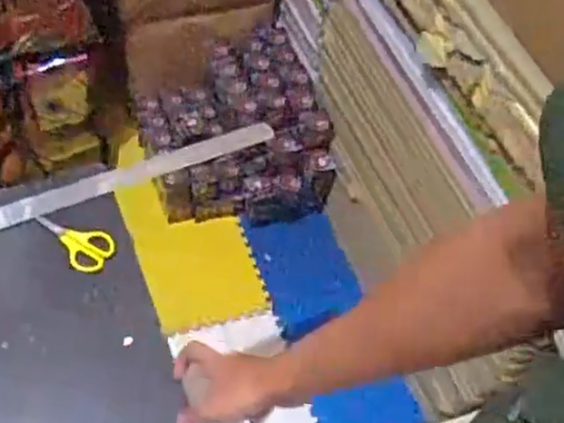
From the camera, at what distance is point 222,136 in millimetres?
1634

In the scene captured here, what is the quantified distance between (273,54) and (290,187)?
1.032ft

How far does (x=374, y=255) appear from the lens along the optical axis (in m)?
1.57

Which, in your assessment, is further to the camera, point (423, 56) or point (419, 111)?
point (419, 111)

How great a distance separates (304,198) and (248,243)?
0.581 ft

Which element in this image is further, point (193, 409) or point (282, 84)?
point (282, 84)

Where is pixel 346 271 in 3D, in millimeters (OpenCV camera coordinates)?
(144, 138, 1664)

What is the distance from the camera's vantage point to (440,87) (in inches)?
45.26

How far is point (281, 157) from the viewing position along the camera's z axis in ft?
5.28

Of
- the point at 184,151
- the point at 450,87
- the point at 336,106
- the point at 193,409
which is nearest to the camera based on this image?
the point at 193,409

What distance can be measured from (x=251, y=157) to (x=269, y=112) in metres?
0.11

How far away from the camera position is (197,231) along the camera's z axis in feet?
5.62

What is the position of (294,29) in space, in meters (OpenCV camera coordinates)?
(0.026, -0.418, 1.682)

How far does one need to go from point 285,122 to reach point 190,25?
1.234ft

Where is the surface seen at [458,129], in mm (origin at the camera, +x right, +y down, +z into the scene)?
(263, -123, 1130)

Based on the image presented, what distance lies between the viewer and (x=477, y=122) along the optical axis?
3.587 feet

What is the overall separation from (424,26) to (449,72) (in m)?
0.10

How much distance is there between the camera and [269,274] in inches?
67.25

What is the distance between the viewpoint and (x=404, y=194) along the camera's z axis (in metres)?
1.44

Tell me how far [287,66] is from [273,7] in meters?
0.16

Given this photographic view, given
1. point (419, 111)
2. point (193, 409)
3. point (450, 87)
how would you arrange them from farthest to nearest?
point (419, 111), point (450, 87), point (193, 409)

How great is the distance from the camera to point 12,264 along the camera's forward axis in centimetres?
80.1
